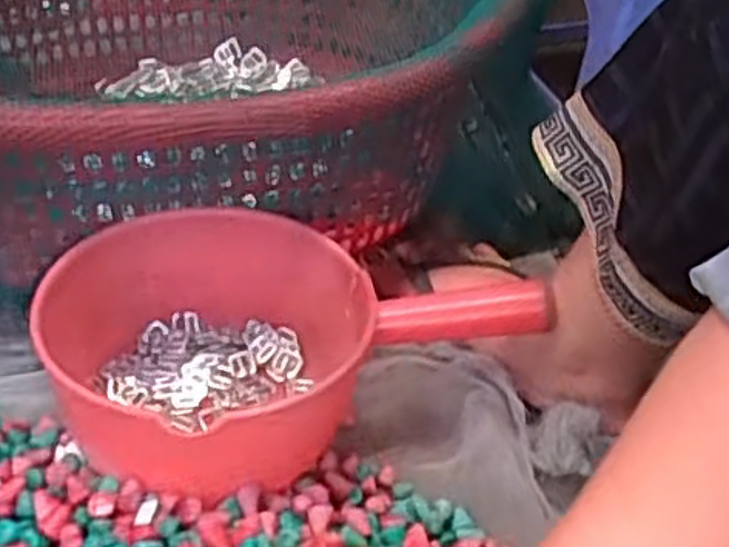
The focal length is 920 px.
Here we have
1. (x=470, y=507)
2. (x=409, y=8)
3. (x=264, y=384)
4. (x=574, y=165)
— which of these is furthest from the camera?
(x=409, y=8)

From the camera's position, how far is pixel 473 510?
1.809 feet

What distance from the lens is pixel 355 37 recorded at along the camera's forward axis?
0.877 metres

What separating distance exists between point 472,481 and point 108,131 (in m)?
0.293

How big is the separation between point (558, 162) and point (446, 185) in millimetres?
210

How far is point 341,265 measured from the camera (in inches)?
23.05

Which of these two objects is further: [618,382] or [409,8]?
[409,8]

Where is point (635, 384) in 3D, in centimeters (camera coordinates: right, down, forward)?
(15.9, 6.3, 55.6)

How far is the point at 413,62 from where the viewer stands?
0.561 m

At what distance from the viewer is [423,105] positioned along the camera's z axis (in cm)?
60.7

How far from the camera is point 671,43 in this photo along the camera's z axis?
0.399 meters

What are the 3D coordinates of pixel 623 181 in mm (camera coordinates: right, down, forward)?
(129, -47, 459)

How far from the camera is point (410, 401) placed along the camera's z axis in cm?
59.9

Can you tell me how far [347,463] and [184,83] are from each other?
0.431 m

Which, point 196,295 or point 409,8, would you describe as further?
point 409,8

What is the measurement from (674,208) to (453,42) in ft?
0.705

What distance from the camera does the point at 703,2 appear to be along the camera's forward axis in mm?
367

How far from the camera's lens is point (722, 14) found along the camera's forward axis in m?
0.353

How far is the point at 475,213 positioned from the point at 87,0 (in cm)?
43.5

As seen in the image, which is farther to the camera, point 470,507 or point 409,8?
point 409,8

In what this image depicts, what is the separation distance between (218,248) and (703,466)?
14.40 inches

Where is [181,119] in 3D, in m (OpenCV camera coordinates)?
(-0.107, -0.090, 0.525)

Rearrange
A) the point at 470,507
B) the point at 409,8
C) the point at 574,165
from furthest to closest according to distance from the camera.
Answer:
the point at 409,8 → the point at 470,507 → the point at 574,165
